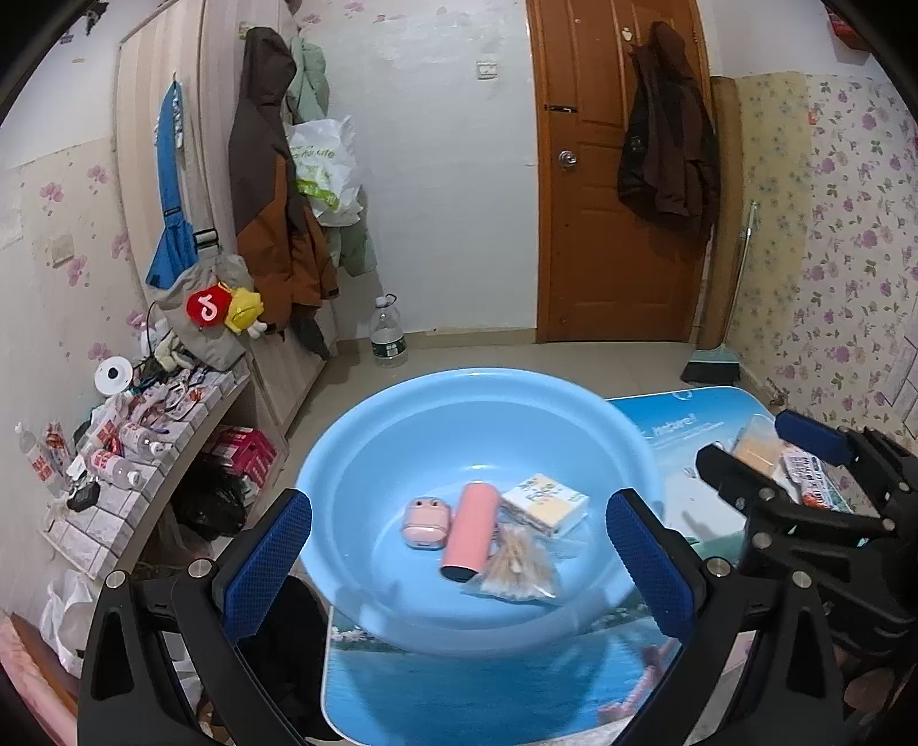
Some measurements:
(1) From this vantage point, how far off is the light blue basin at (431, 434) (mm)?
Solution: About 333 mm.
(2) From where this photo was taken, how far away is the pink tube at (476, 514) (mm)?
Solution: 277 mm or so.
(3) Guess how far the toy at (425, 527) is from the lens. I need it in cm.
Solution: Around 27.2 cm.
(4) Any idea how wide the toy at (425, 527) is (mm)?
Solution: I'd say 38 mm.
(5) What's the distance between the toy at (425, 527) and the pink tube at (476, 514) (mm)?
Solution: approx 43 mm
